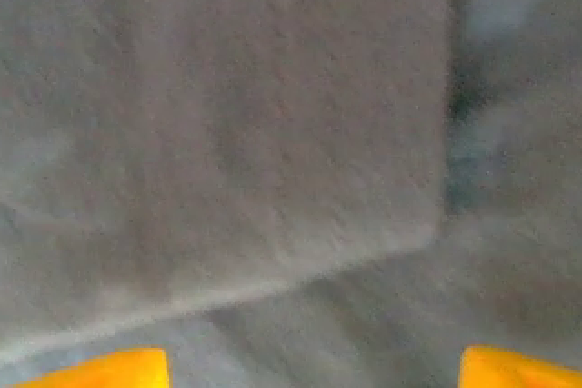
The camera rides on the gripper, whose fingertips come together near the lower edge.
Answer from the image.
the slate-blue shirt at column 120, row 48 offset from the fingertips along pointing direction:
1.0 inches
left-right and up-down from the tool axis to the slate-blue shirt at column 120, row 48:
left 1.1 inches, up 1.5 inches
